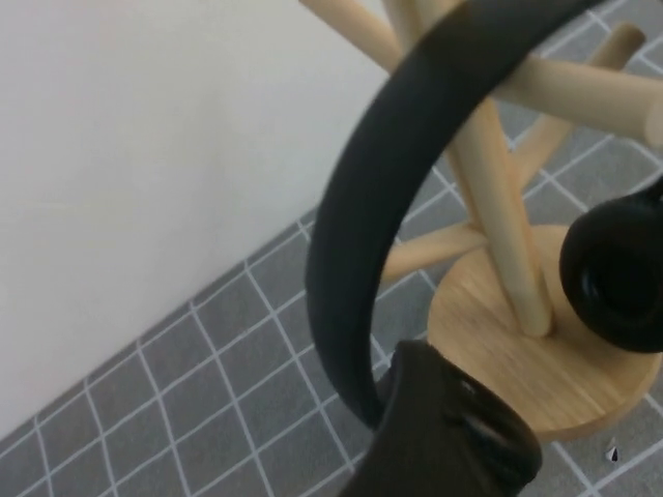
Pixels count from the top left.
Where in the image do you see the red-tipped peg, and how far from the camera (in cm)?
There isn't a red-tipped peg in this view.
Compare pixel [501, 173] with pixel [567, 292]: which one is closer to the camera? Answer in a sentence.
The nearer one is pixel [501, 173].
